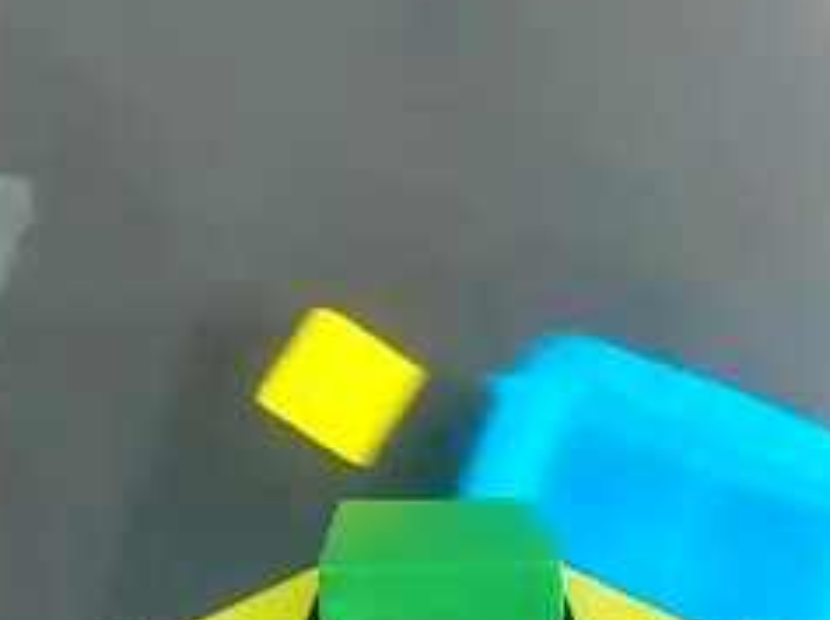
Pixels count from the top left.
The true width of the yellow cube at column 341, row 387 is 3 cm.
Looking through the camera, the yellow cube at column 341, row 387 is about 18 cm away.
Looking through the camera, the green cube at column 439, row 590 is about 9 cm away.
